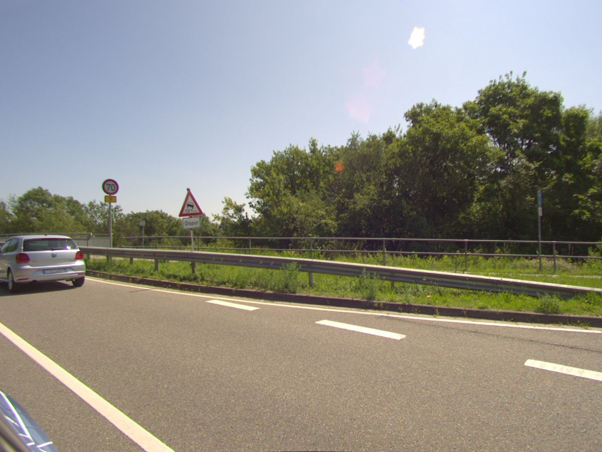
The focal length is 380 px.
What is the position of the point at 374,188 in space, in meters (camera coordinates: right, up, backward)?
(4.78, 2.40, -24.30)

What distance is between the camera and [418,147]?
2186 cm

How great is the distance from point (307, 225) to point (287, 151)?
1017 cm

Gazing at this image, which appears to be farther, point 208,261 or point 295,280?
point 208,261

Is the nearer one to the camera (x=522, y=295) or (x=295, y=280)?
(x=522, y=295)

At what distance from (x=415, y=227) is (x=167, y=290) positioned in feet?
50.1

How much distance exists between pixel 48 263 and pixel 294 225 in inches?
684

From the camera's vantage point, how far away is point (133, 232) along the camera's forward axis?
251 feet

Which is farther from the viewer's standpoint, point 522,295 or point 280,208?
point 280,208

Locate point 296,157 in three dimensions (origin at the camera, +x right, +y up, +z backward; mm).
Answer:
(-350, 5841, -32952)

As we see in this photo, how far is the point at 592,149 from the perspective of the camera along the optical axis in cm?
2333

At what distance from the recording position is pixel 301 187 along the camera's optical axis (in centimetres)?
3520

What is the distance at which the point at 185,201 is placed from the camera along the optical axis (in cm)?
1076

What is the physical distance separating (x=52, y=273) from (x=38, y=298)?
2.16ft

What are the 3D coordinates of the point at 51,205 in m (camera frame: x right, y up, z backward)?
(-38.92, 3.05, -59.91)

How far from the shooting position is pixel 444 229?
73.7 feet

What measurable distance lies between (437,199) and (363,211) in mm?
4935

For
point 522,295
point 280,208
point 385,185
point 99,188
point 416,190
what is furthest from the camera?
point 385,185

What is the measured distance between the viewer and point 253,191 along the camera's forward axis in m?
36.8

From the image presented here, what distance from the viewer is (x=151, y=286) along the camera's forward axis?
10637 mm

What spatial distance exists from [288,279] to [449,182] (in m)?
16.0

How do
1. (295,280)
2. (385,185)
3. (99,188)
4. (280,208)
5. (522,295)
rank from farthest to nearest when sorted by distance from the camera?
(385,185)
(280,208)
(99,188)
(295,280)
(522,295)

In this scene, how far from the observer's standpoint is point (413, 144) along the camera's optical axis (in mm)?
22508
